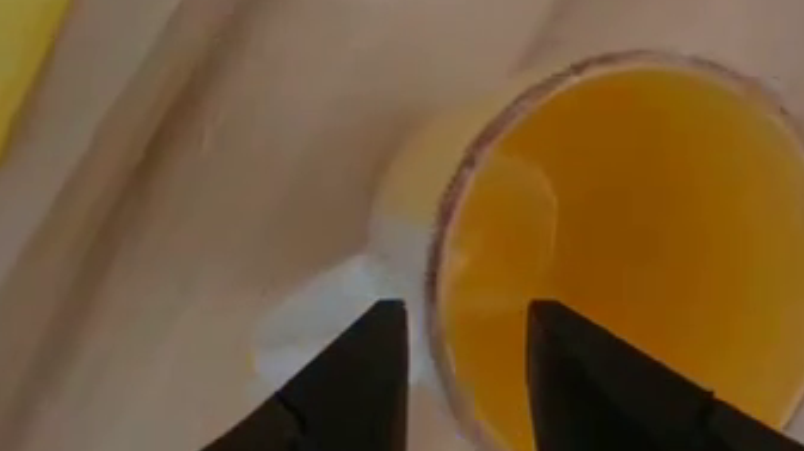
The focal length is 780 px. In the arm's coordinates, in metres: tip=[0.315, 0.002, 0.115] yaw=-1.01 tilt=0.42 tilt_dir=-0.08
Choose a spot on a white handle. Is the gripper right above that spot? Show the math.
White handle: pixel (332, 299)
Spot straight below the gripper: (331, 269)
Offset right in the picture ≈ 0.001 m
Offset up in the picture ≈ -0.009 m
Picture right, in the arm's axes = (cos(yaw), sin(yaw)) = (cos(-1.01), sin(-1.01)) = (0.532, -0.847)
Picture up, in the arm's axes = (-sin(yaw), cos(yaw)) = (0.847, 0.532)
Move = offset right × picture right + offset up × picture up = 0.001 × (0.532, -0.847) + (-0.009) × (0.847, 0.532) = (-0.007, -0.006) m
Target = tip + move = (0.315, 0.002) + (-0.007, -0.006) = (0.308, -0.004) m
Distance to move = √((-0.007)² + (-0.006)²) = 0.009 m
Lined up (within 0.02 m)? 0.009 < 0.02, so yes
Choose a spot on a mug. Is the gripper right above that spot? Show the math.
Mug: pixel (614, 189)
Spot straight below the gripper: (331, 269)
Offset right in the picture ≈ 0.064 m
Offset up in the picture ≈ 0.023 m
Picture right, in the arm's axes = (cos(yaw), sin(yaw)) = (cos(-1.01), sin(-1.01)) = (0.532, -0.847)
Picture up, in the arm's axes = (-sin(yaw), cos(yaw)) = (0.847, 0.532)
Move = offset right × picture right + offset up × picture up = 0.064 × (0.532, -0.847) + 0.023 × (0.847, 0.532) = (0.054, -0.042) m
Target = tip + move = (0.315, 0.002) + (0.054, -0.042) = (0.369, -0.040) m
Distance to move = √(0.054² + (-0.042)²) = 0.068 m
Lined up (within 0.02 m)? 0.068 ≥ 0.02, so no
